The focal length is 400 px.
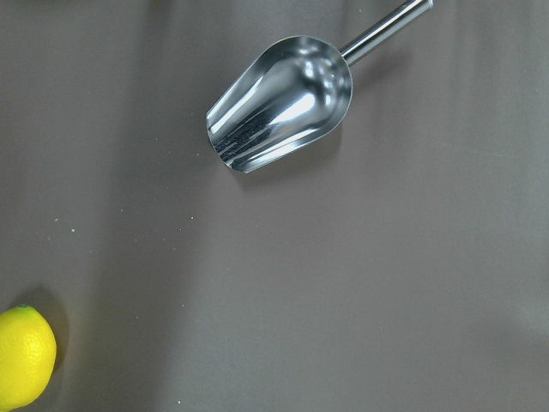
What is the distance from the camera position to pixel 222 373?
39.1cm

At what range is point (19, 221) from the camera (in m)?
0.392

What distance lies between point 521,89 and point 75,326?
514 millimetres

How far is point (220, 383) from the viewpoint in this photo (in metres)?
0.391

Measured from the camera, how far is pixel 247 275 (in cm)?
39.6

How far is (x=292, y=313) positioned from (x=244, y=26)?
297 mm

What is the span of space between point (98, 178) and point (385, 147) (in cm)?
29.2

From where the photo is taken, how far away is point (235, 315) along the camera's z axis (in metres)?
0.394

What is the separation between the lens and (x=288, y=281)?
39.7cm

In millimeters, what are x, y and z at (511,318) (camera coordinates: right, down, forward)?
(240, 116, 403)

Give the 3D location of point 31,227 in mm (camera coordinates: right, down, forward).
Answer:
(-242, 22, 392)

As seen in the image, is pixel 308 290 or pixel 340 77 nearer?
pixel 340 77

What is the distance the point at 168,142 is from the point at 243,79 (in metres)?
0.099

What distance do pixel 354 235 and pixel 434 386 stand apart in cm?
17.1

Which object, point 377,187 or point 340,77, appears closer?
point 340,77

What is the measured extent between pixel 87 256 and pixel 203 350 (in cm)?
14.8

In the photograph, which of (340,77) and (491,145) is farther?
(491,145)

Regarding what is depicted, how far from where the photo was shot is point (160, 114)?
401mm

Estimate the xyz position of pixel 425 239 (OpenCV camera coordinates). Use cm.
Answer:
(15.3, 3.6, 40.4)

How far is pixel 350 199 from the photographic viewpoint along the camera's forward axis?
40.3 cm

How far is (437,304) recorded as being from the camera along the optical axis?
40.1 centimetres
